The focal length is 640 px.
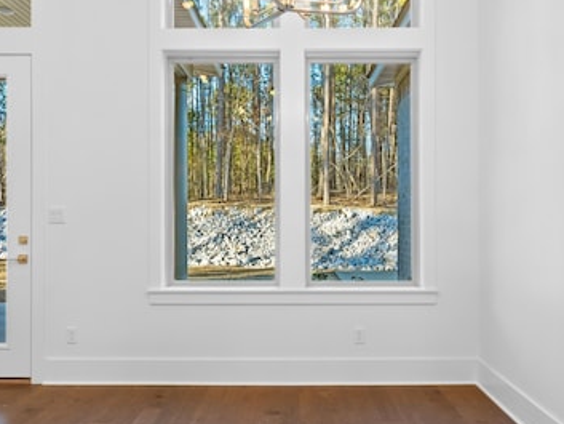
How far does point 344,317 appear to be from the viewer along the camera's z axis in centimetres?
435

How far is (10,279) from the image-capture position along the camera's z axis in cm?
430

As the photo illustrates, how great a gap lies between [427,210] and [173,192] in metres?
1.77

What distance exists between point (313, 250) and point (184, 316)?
3.32 ft

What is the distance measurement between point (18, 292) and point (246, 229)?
161 cm

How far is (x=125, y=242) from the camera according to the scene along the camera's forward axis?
4327 millimetres

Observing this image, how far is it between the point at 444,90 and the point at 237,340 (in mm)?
2190

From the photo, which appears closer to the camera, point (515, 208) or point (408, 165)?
point (515, 208)

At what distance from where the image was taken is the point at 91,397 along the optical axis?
397cm

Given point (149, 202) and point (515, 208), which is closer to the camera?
point (515, 208)

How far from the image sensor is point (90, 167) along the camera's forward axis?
4315mm

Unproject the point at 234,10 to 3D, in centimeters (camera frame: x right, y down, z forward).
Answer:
(-34, -140, 447)

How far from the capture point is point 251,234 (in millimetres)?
4583

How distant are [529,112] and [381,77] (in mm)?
1382

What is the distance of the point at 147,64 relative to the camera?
4.31m

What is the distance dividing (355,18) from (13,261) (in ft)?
9.45

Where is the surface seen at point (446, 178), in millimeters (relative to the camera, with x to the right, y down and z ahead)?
(1107, -226, 4342)

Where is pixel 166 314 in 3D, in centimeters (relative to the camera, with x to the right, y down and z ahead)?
(-78, 69, 433)

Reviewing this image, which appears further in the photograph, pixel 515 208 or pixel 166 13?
pixel 166 13

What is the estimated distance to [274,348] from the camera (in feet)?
14.3

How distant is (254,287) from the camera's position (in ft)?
14.5
